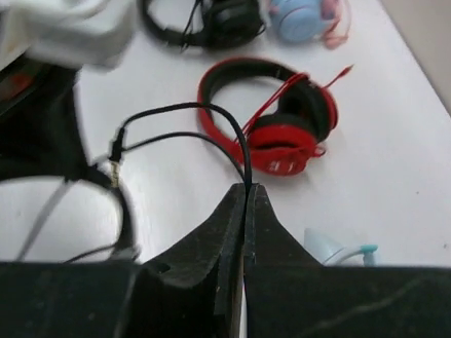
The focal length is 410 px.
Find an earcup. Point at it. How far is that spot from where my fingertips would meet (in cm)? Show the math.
Where the fingertips would meet: at (247, 194), depth ≈ 14.9 cm
Earcup: at (297, 22), depth ≈ 61.5 cm
Forward = object depth - fingertip depth = 61.5 - 14.9 = 46.6 cm
Right of the fingertips ≈ 5.7 cm
Down from the fingertips ≈ -20.3 cm
Distance = sqrt(forward^2 + right^2 + down^2) = sqrt(46.6^2 + 5.7^2 + (-20.3)^2) = 51.1 cm
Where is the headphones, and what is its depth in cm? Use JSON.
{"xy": [232, 23], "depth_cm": 56.7}
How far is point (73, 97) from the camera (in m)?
0.27
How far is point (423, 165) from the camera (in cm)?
61.6
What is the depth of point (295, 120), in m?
0.48
